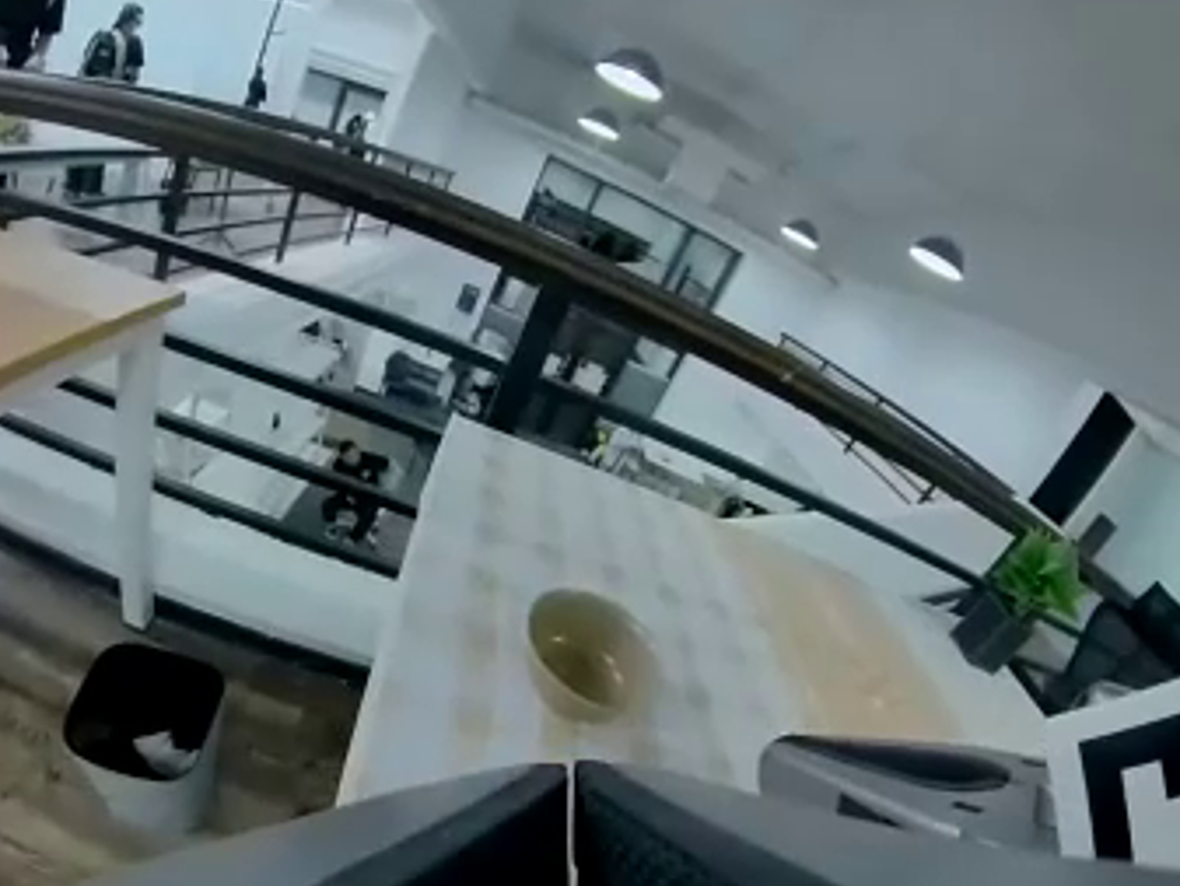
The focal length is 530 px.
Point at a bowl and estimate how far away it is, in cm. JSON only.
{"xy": [590, 656], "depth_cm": 43.2}
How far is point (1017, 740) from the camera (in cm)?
67.8
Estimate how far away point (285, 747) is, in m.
1.006
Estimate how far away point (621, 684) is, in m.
0.420
